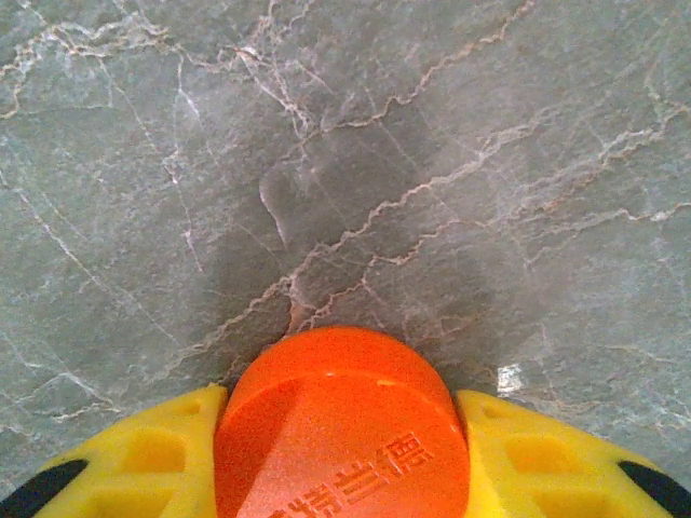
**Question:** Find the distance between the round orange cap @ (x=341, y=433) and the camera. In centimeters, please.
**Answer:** Maybe 7.4 centimeters.

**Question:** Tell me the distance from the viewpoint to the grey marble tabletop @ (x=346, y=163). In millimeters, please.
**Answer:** About 81 millimeters from the camera.

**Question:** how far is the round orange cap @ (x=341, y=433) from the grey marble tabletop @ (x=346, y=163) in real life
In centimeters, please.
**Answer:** Best guess: 5.0 centimeters.

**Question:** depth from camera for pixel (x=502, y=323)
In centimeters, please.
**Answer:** Roughly 9.1 centimeters from the viewpoint.

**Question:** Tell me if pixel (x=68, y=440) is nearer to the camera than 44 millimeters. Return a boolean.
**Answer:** false

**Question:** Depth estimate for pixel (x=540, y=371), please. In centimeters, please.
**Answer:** 9.4 centimeters, roughly.

